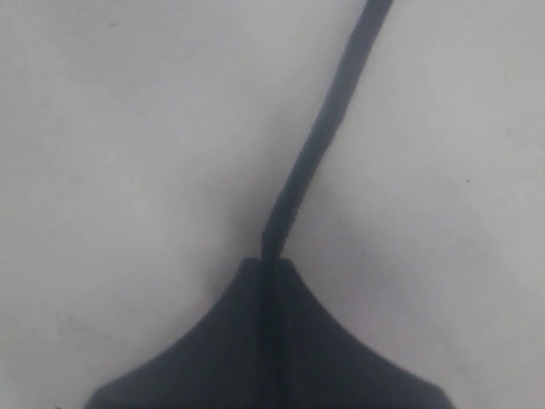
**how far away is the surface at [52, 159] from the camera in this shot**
The surface at [52, 159] sits about 12.9 centimeters away.

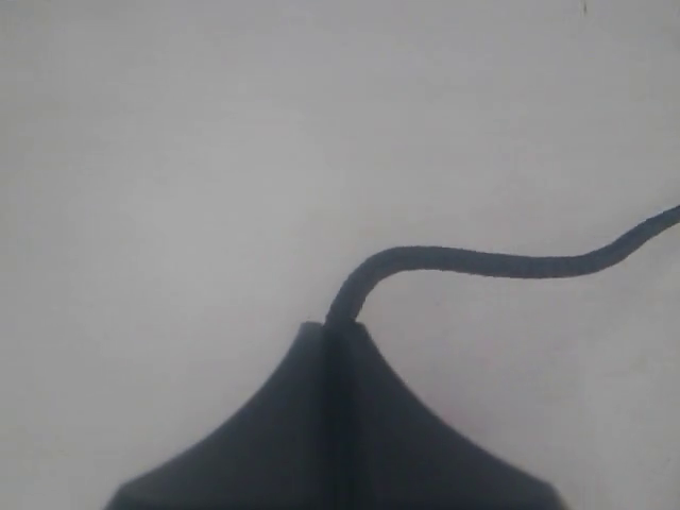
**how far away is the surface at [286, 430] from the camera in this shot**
The surface at [286, 430] sits about 7.2 centimeters away.

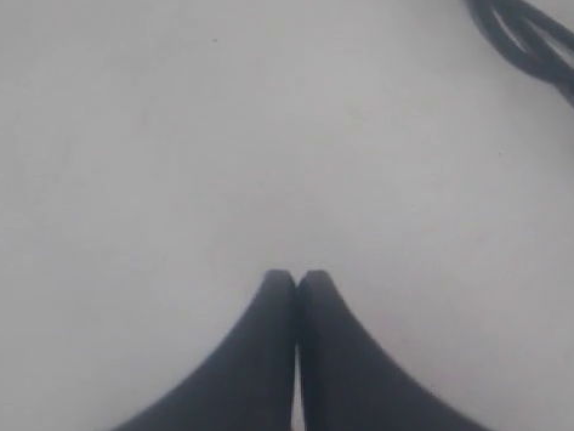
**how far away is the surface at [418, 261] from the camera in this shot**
The surface at [418, 261] sits about 24.8 centimeters away.

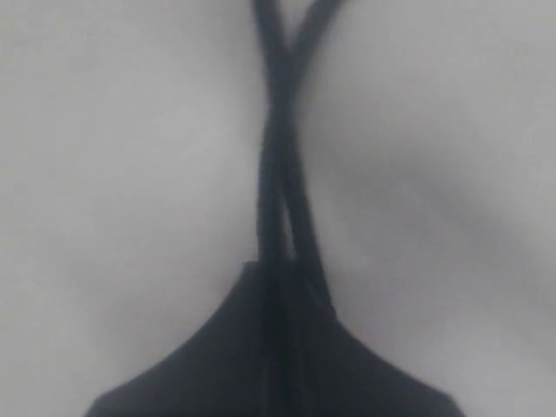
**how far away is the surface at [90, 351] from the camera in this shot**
The surface at [90, 351] sits about 14.1 centimeters away.

